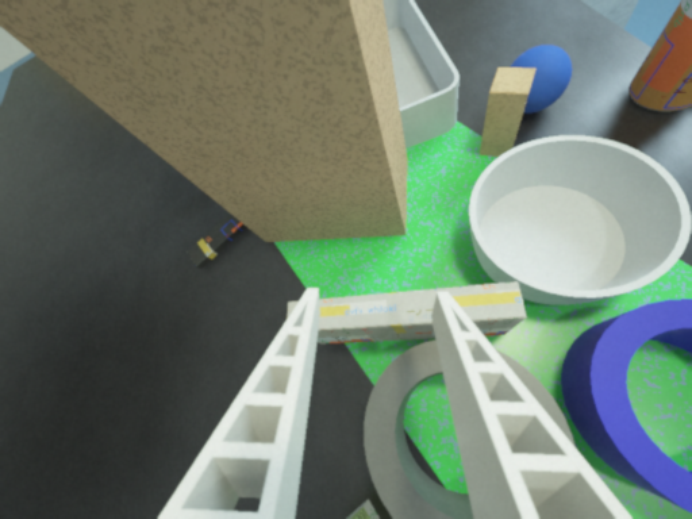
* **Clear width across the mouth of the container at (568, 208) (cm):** 11.7
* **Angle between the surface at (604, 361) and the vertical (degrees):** 90
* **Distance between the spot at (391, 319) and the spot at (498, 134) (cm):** 19.7
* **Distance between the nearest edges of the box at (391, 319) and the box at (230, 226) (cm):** 14.9
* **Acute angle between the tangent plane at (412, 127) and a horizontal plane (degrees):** 90
